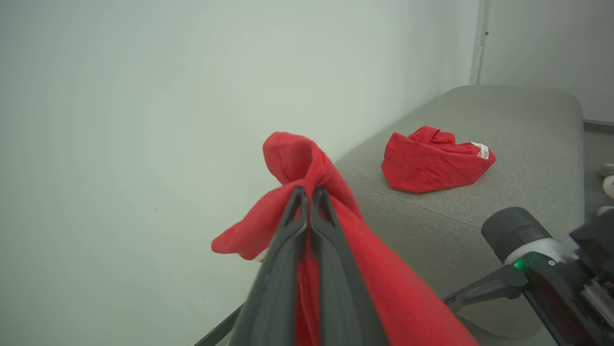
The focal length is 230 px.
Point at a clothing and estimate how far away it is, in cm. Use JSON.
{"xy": [429, 164], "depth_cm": 47.0}
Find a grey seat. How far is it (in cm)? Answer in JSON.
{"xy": [523, 120], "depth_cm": 65.6}
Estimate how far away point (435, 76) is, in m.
1.119
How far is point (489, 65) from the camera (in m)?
1.170
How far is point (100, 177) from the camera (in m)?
0.362
